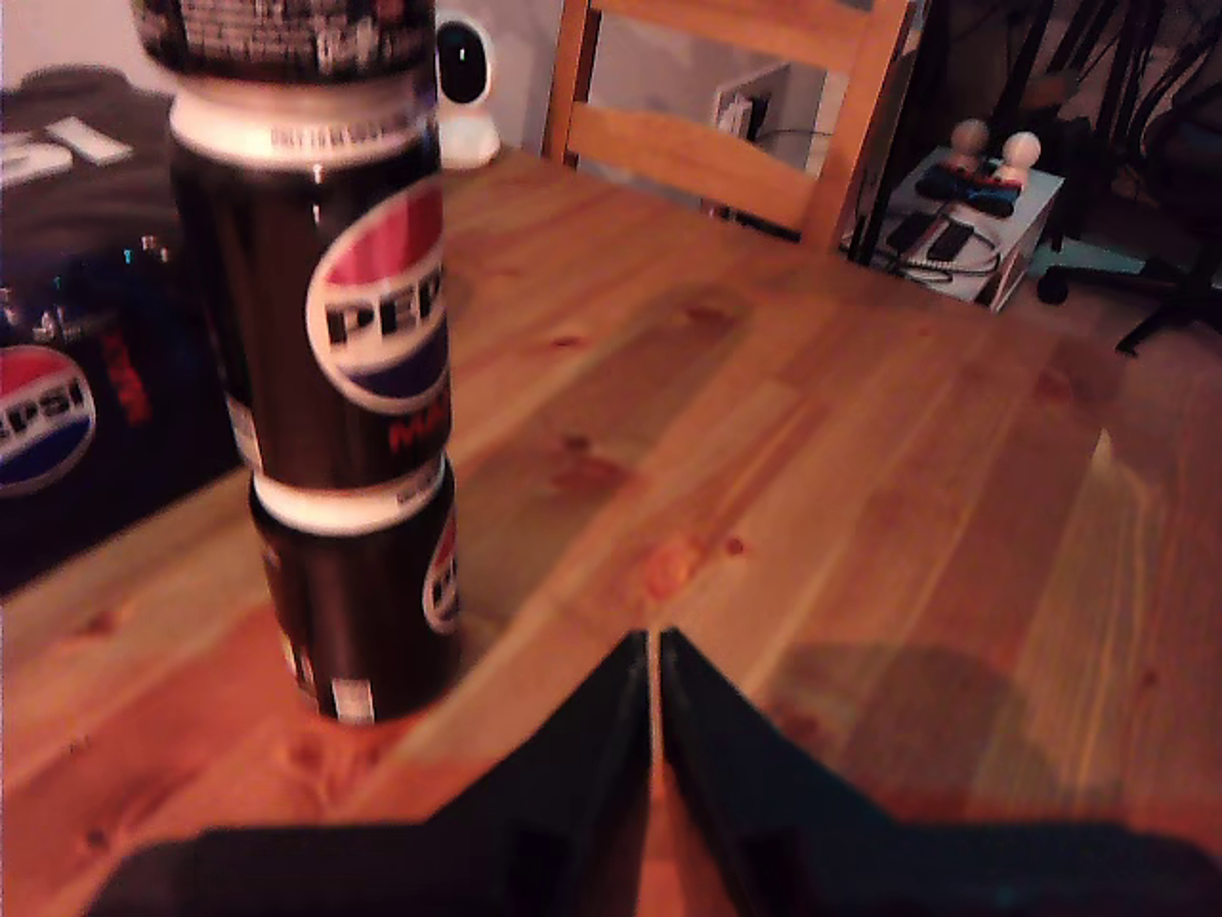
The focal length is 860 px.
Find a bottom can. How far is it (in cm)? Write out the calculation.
Location: (358, 568)
Endpoints: (276, 603), (454, 584)
Span in pixels = sqrt((454 - 276)^2 + (603 - 584)^2) = 179 px
Physical span ≈ 5.9 cm
Depth = focal length * physical span / span in pixels = 860 * 5.9 / 179 = 28.3 cm
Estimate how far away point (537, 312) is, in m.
0.585
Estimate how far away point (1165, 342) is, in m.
2.191
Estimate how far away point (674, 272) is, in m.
0.651
